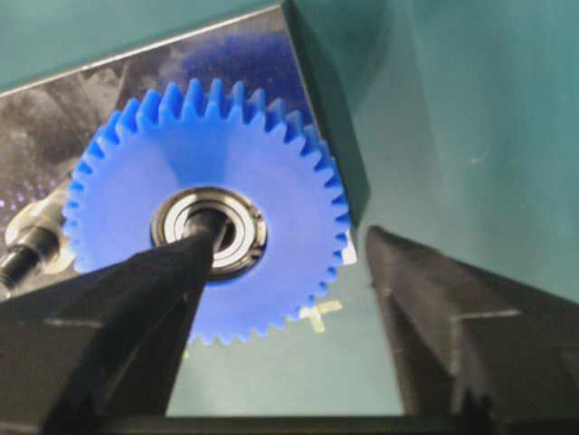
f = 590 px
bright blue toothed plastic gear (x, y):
[206, 227]
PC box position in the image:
not found
